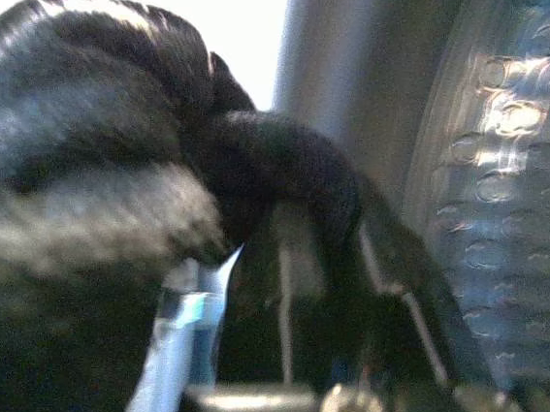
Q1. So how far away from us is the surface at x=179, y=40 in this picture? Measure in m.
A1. 0.062 m

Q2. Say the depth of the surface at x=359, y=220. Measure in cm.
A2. 6.6 cm

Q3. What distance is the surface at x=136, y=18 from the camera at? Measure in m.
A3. 0.058 m

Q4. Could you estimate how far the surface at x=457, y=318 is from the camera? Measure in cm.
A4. 5.8 cm

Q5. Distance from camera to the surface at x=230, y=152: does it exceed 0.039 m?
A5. yes

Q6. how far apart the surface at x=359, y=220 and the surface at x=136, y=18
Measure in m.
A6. 0.047 m

